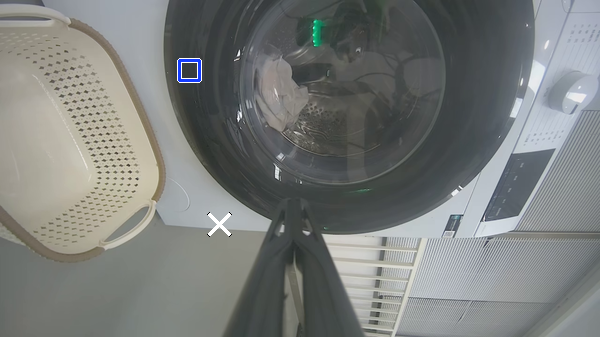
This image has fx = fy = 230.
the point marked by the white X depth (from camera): 0.506 meters
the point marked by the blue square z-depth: 0.294 meters
